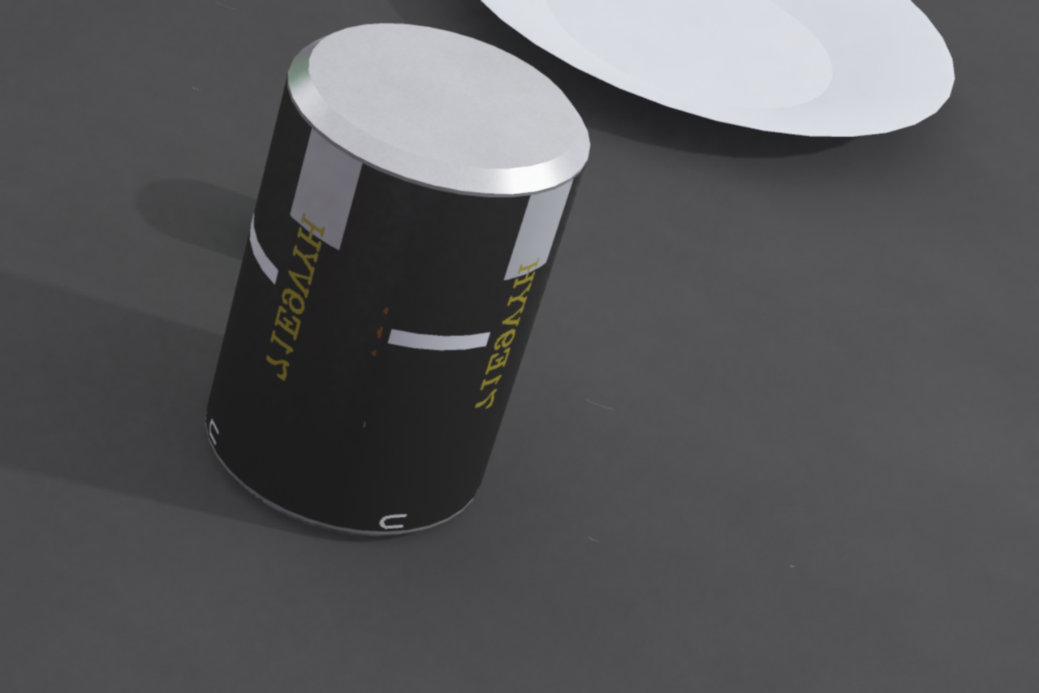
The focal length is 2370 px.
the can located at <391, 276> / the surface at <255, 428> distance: 0.062 m
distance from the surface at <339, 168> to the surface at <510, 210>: 0.040 m
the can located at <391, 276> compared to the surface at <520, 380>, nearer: the can located at <391, 276>
